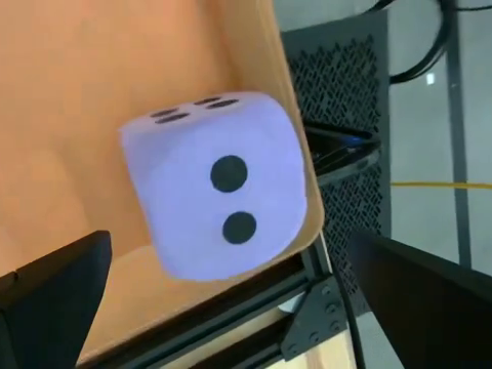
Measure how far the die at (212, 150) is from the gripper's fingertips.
4.4cm
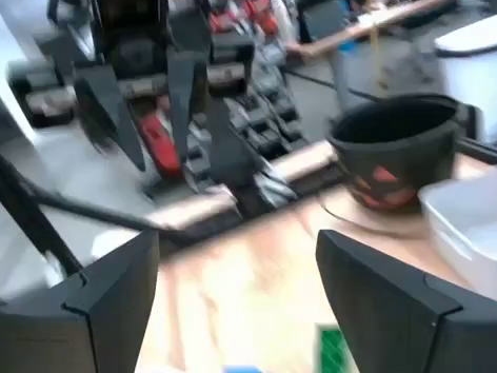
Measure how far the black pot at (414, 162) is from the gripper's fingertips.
43.0cm
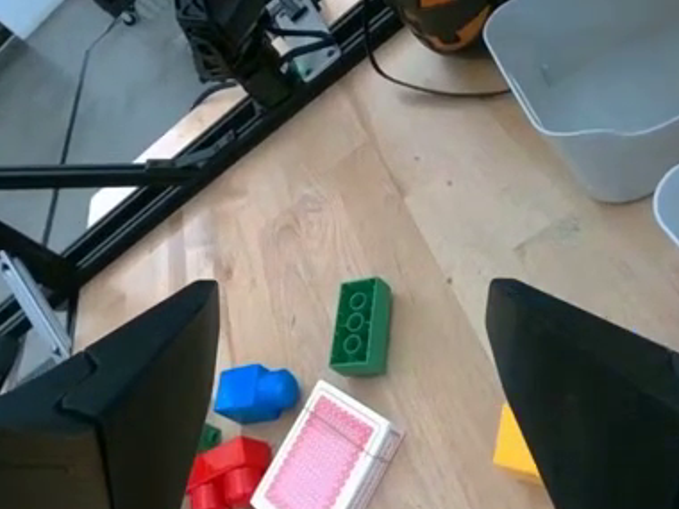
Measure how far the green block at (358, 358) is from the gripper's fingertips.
28.7cm
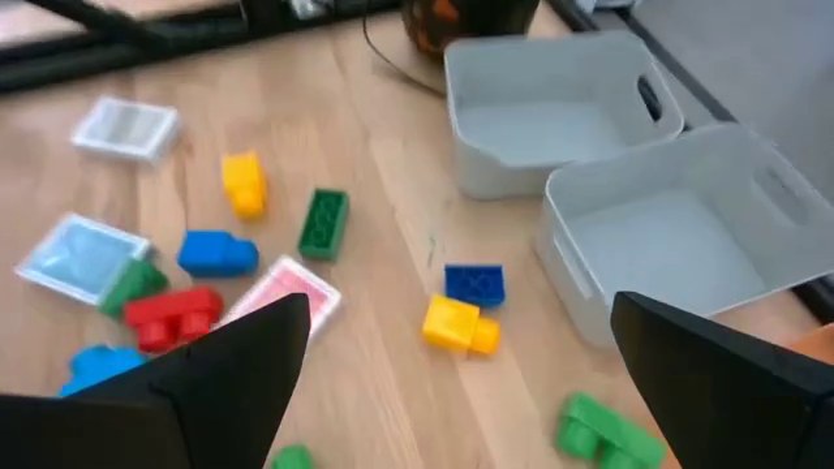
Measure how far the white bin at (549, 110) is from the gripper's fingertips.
41.7cm
